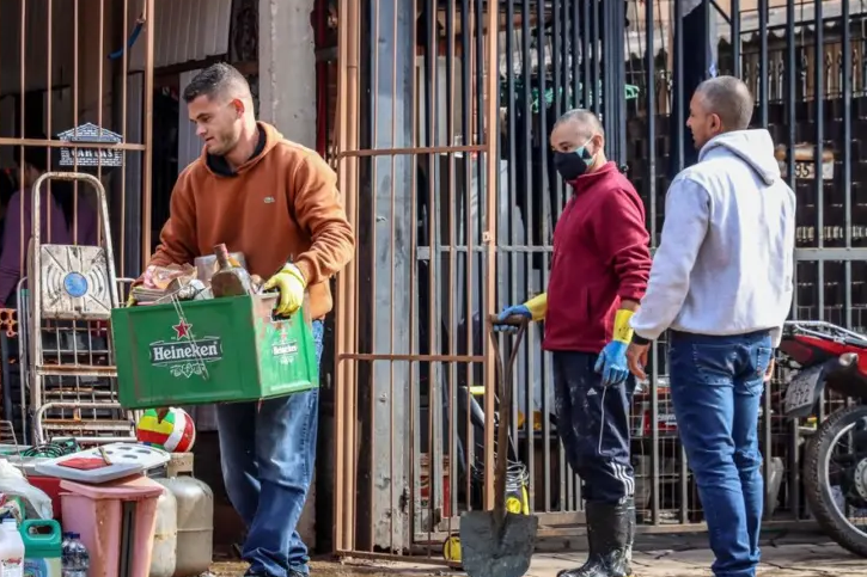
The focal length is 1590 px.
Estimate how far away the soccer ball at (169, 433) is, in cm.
706.2
